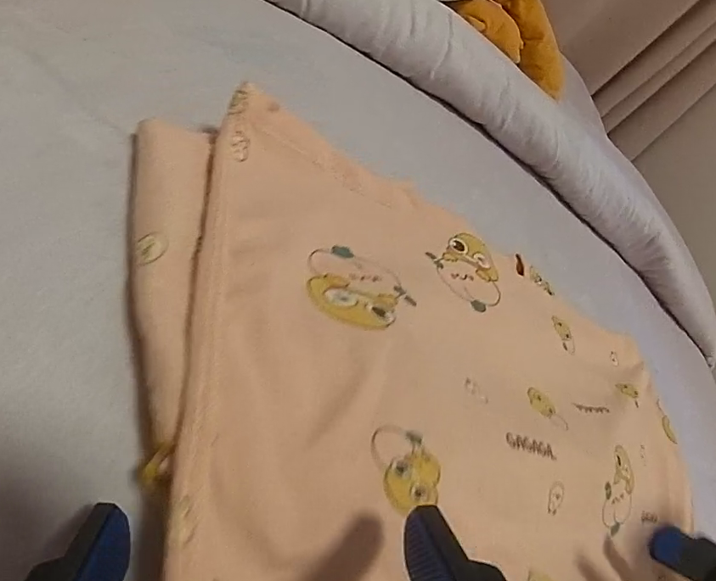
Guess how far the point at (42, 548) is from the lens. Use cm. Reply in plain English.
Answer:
Around 8.0 cm.
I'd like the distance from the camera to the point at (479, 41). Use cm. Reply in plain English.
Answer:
Roughly 46.5 cm from the viewpoint.
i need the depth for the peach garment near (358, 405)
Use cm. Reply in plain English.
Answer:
Close to 14.8 cm.
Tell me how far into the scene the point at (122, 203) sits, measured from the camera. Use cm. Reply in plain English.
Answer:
It's 14.9 cm away.
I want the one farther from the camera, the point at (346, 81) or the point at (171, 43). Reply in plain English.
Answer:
The point at (346, 81) is further.
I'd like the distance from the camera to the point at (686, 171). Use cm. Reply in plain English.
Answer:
Roughly 120.5 cm from the viewpoint.
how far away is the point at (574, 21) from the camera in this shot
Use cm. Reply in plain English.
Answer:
111.2 cm.
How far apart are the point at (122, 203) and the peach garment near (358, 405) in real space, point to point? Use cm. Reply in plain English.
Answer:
Approximately 9.4 cm.
